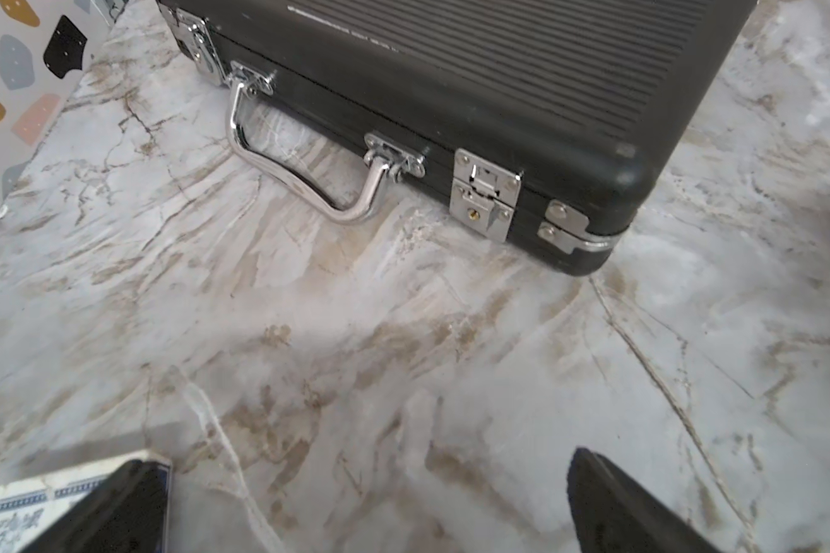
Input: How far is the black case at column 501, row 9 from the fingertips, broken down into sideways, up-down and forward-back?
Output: Relative to the jaws and in their own frame, the black case at column 501, row 9 is 5.9cm to the right, 8.7cm up and 14.6cm forward.
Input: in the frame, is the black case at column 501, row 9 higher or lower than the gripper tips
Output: The black case at column 501, row 9 is higher in the frame.
